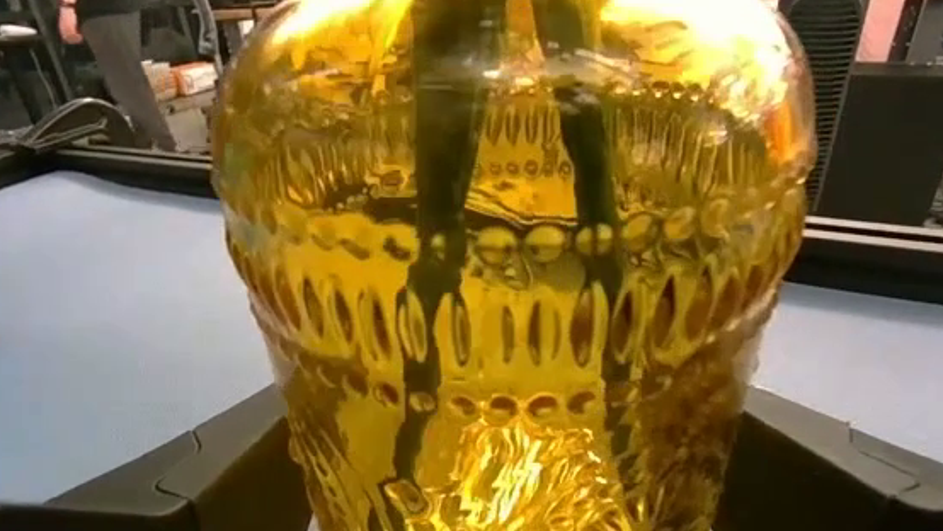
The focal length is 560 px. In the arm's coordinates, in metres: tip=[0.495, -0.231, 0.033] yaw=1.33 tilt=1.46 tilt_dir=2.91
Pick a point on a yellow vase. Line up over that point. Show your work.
Yellow vase: at (516, 160)
Going straight down, the gripper lands at: (520, 502)
Error right in the image ~ 0.000 m
Error up in the image ~ -0.035 m (as if seen from straight overhead; perspective puts the point's pixel above the landing spot)
Image right, in the arm's axes = (cos(yaw), sin(yaw)) = (cos(1.33), sin(1.33)) = (0.238, 0.971)
Image up, in the arm's axes = (-sin(yaw), cos(yaw)) = (-0.971, 0.238)
Move = error right * image right + error up * image up = 0.000 * (0.238, 0.971) + (-0.035) * (-0.971, 0.238) = (0.034, -0.008) m
New position = tip + move = (0.495, -0.231) + (0.034, -0.008) = (0.529, -0.239) m
Distance to move = sqrt(0.034**2 + (-0.008)**2) = 0.035 m
Lined up to begin with (within 0.02 m)? 0.035 >= 0.02, so no
